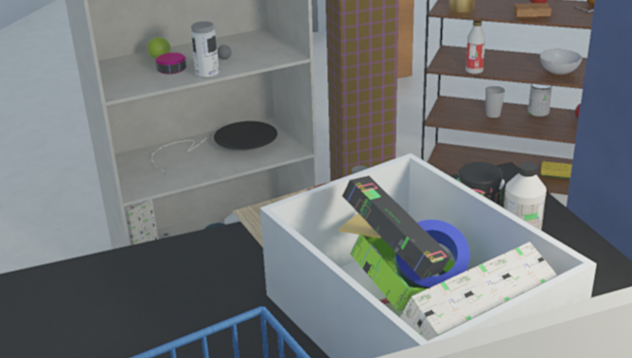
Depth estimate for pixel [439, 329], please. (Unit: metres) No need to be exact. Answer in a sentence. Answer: The distance from the camera to pixel [439, 329] comes out to 1.1m.
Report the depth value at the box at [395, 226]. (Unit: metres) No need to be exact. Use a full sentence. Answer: Along the camera's viewing axis, the box at [395, 226] is 1.2m out.
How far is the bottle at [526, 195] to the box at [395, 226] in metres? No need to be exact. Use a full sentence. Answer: In the real scene, the bottle at [526, 195] and the box at [395, 226] are separated by 0.3m, point to point.
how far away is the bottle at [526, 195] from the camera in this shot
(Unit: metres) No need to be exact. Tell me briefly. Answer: The bottle at [526, 195] is at a depth of 1.4m.
